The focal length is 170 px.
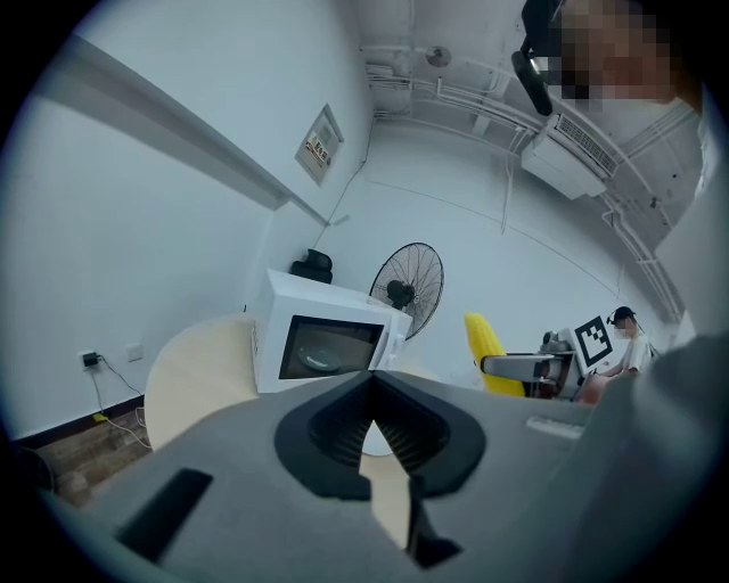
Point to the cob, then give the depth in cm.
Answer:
(484,351), 20.5 cm

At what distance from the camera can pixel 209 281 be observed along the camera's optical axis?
0.833 metres

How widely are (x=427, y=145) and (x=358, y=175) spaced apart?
3.066 ft

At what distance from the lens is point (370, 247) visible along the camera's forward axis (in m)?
1.763

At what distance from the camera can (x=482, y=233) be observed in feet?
5.225

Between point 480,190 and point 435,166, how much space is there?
0.571m

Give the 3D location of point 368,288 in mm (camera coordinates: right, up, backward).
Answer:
(-5, -1, -1768)

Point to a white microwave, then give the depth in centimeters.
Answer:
(324, 338), 39.4 centimeters

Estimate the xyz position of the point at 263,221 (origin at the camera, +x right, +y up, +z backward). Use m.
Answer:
(-0.772, 0.493, -1.102)

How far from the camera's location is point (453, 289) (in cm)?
164.4

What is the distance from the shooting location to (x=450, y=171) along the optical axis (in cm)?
162.7

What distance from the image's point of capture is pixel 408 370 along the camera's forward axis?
72.3cm

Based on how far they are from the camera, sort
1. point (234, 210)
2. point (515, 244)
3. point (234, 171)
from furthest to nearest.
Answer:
point (515, 244) → point (234, 210) → point (234, 171)

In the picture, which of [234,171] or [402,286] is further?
[402,286]

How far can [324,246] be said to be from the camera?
1838mm

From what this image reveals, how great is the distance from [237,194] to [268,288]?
2.997ft

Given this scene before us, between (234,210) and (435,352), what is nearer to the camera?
(234,210)

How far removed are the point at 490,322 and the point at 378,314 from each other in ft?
5.619

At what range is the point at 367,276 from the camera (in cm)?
176.9
